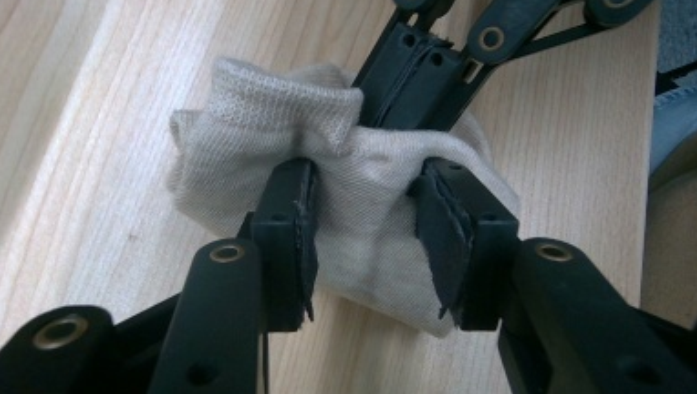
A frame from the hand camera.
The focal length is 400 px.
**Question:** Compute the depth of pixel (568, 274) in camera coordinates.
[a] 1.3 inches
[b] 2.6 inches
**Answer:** b

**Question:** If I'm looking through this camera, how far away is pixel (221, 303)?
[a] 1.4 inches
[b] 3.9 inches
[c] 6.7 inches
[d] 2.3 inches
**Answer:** d

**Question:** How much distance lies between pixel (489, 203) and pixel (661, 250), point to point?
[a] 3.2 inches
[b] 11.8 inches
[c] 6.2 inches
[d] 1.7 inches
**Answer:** c

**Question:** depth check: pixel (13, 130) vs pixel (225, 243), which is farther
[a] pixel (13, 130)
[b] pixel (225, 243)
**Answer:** a

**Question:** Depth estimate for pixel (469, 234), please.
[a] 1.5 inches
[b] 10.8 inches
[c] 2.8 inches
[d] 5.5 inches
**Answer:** c

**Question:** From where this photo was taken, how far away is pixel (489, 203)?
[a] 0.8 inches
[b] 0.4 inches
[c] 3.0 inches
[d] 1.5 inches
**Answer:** c

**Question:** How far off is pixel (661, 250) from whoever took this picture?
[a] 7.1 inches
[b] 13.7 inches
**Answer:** a

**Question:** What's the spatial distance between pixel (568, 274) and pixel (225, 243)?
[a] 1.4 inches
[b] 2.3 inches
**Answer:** b

